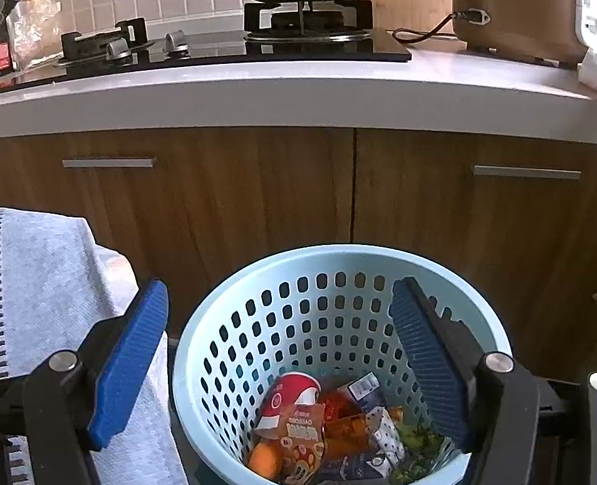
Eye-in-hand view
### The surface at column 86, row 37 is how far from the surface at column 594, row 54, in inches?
about 32.7 inches

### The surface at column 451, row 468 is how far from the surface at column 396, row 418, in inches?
about 7.5 inches

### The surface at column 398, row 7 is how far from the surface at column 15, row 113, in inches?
about 29.9 inches

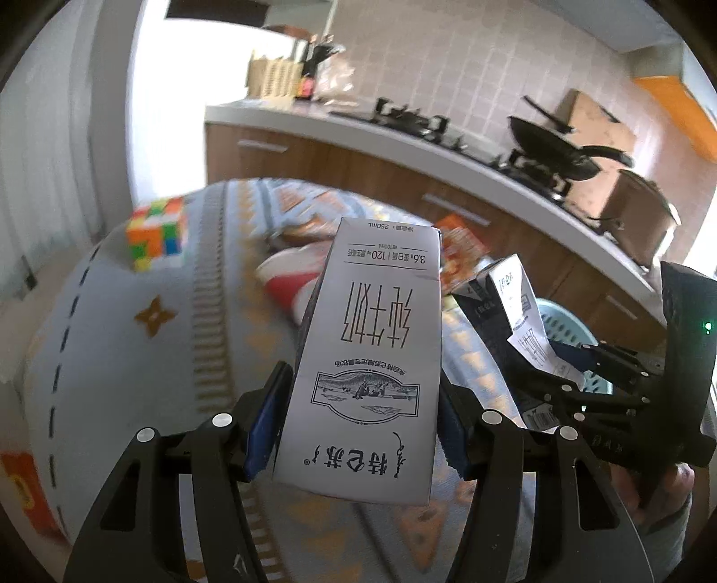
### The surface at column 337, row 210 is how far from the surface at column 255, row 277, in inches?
about 6.9 inches

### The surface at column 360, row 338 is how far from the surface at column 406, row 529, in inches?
about 5.8 inches

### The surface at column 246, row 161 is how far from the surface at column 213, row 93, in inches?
about 9.7 inches

